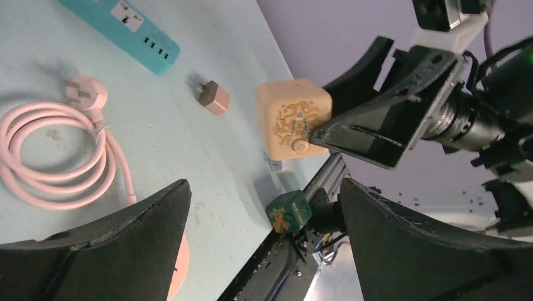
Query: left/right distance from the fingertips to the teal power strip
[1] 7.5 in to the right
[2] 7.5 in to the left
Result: 2
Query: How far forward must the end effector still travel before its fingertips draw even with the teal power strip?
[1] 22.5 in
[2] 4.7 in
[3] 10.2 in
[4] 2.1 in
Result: 3
